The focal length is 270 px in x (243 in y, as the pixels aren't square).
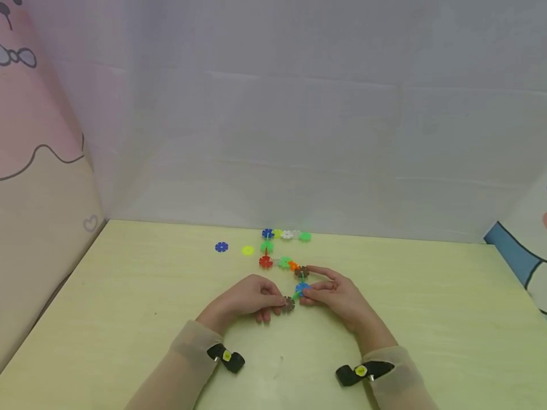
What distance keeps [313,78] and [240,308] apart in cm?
45.4

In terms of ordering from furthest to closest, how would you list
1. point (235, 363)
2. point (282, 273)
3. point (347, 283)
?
point (282, 273) > point (347, 283) > point (235, 363)

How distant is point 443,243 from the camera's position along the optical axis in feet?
2.295

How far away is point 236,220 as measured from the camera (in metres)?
0.684

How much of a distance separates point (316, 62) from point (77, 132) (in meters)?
0.539

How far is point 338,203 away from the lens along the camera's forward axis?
65.0cm

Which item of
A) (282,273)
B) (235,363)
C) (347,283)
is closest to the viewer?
(235,363)

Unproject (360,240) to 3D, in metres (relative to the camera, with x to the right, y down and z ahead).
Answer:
(0.212, 0.097, 0.692)

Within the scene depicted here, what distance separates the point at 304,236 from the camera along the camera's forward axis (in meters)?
0.680

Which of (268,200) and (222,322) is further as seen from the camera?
(268,200)

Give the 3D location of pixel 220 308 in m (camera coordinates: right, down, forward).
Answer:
(-0.092, 0.199, 0.464)

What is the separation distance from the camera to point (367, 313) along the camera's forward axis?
19.13 inches

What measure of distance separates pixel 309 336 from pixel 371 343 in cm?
10.9

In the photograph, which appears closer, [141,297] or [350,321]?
[350,321]

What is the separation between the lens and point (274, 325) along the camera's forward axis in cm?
53.4

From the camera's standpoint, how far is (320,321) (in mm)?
542

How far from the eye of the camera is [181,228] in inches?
27.56

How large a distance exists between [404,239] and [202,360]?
545 millimetres

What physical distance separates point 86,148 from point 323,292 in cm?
64.6

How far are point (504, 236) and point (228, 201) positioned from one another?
2.104 feet

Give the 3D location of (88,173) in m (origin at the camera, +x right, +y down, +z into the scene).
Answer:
(-0.469, -0.089, 0.652)

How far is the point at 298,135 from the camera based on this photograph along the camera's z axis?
0.537 metres

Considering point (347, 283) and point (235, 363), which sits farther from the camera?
point (347, 283)
